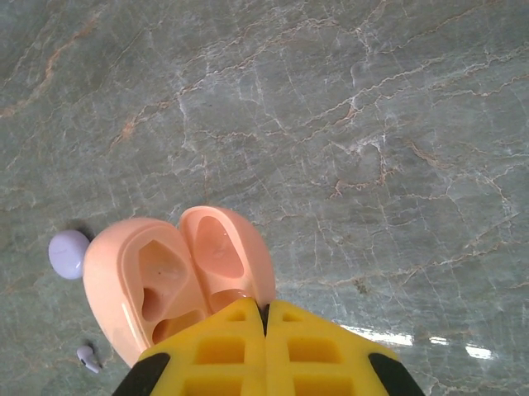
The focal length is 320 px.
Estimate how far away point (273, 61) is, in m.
0.23
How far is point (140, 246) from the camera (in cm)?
7.9
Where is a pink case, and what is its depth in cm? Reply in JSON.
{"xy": [154, 278], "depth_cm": 8.5}
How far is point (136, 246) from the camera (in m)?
0.08
